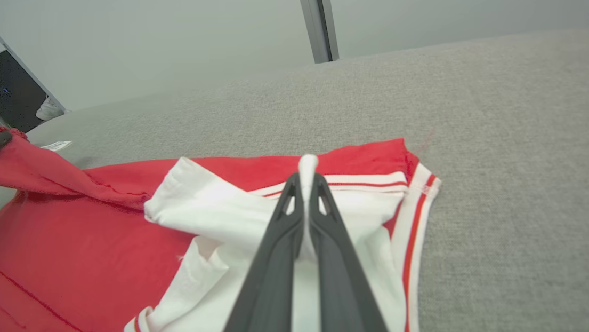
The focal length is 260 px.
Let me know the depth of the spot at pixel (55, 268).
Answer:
Estimated at 0.198 m.
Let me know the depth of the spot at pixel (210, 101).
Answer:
Estimated at 0.347 m.
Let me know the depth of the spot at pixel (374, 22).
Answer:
Estimated at 0.554 m.
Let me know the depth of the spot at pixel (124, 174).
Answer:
Estimated at 0.236 m.
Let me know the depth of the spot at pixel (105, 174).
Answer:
Estimated at 0.243 m.
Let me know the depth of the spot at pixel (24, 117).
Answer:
Estimated at 1.660 m.
